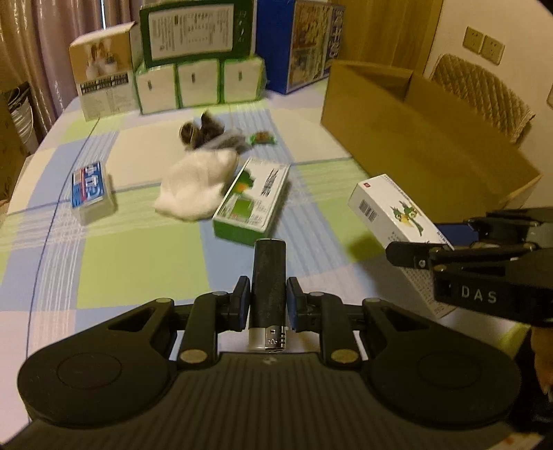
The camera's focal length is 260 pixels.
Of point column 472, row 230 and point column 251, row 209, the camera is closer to point column 472, row 230.
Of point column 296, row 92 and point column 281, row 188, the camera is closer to point column 281, row 188.
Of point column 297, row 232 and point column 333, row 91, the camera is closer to point column 297, row 232.
